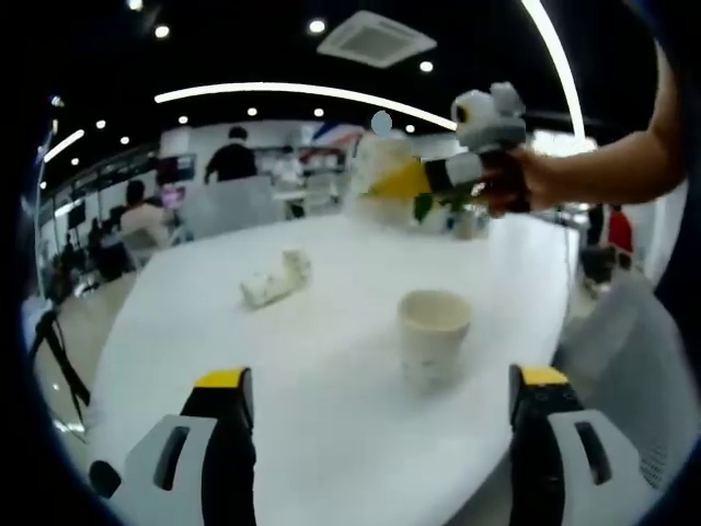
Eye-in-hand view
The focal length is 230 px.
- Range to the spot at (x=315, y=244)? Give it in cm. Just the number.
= 74.5
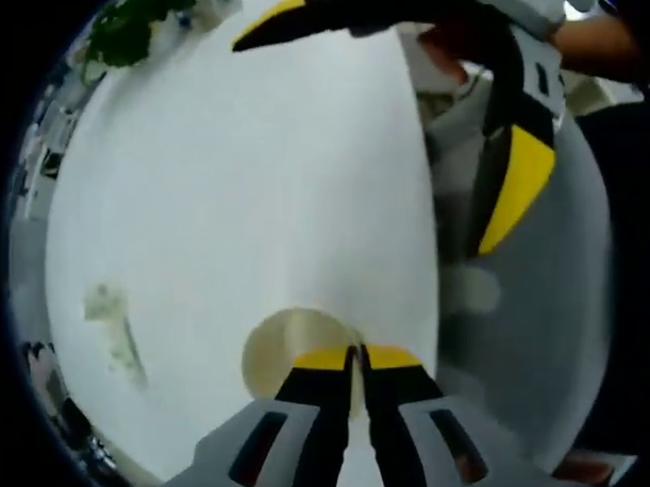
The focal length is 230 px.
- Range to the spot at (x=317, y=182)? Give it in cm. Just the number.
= 23.2
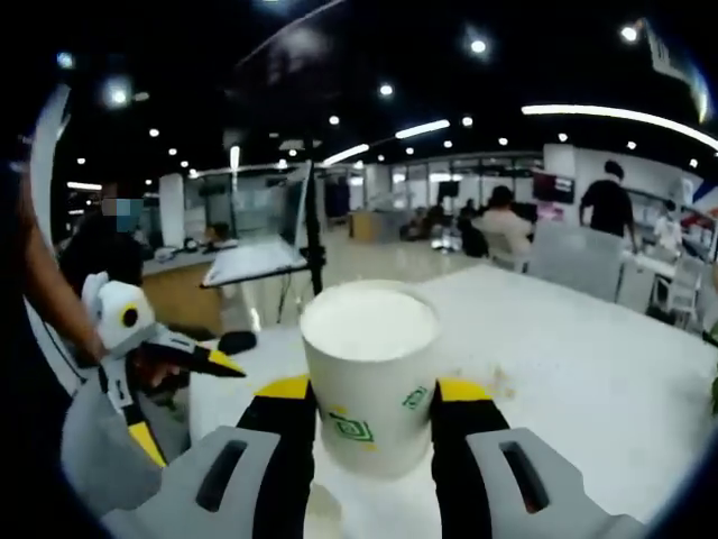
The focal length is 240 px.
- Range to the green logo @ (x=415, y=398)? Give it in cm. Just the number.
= 7.6
